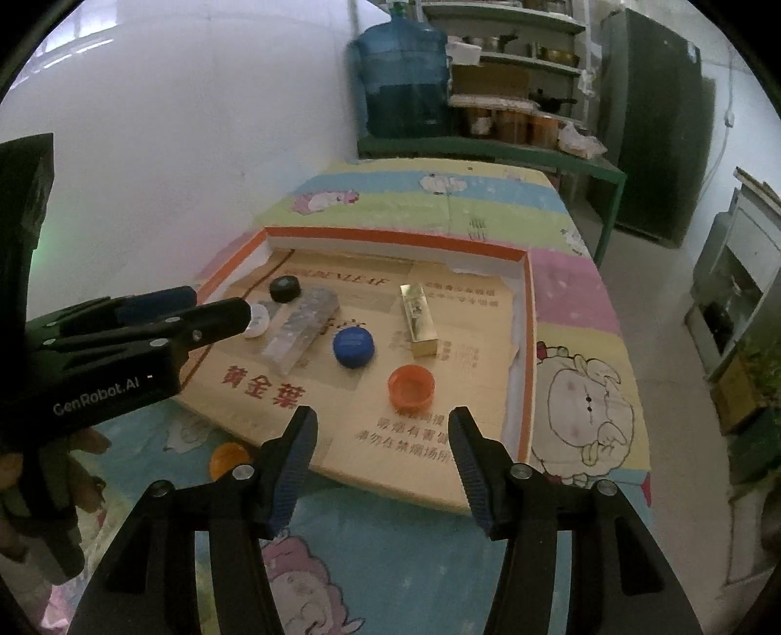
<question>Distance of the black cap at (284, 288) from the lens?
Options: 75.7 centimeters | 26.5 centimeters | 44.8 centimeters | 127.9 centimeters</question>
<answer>26.5 centimeters</answer>
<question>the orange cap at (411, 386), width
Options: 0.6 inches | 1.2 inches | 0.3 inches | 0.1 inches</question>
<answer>1.2 inches</answer>
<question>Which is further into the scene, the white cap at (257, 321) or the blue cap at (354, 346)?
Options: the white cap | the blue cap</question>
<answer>the white cap</answer>
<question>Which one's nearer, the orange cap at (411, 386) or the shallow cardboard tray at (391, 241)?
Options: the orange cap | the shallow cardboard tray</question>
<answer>the orange cap</answer>
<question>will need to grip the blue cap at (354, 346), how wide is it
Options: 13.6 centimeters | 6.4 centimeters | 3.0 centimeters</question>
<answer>3.0 centimeters</answer>
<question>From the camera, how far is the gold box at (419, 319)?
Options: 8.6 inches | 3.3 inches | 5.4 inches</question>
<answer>8.6 inches</answer>
